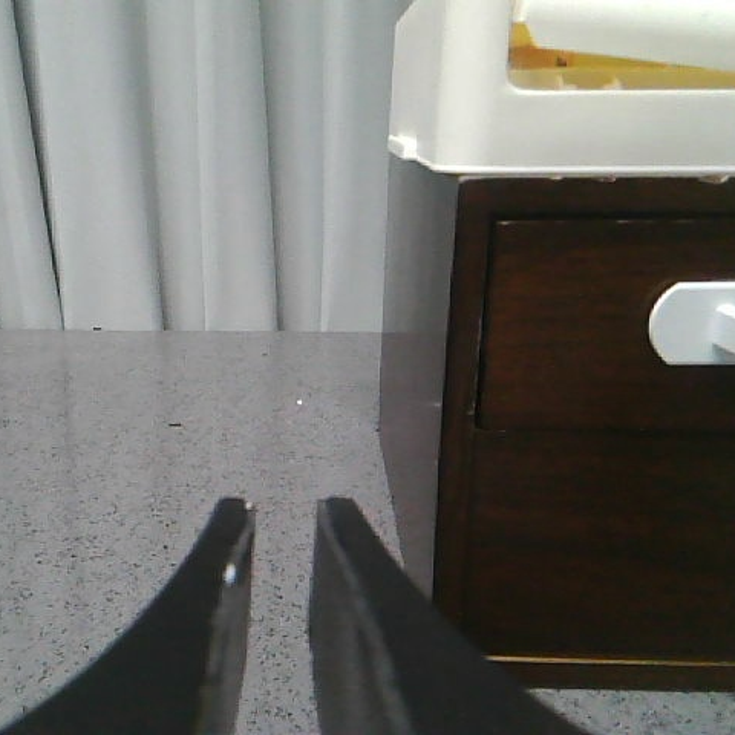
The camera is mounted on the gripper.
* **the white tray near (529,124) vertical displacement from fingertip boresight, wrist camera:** up 5 cm
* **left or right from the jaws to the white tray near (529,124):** right
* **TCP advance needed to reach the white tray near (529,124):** 16 cm
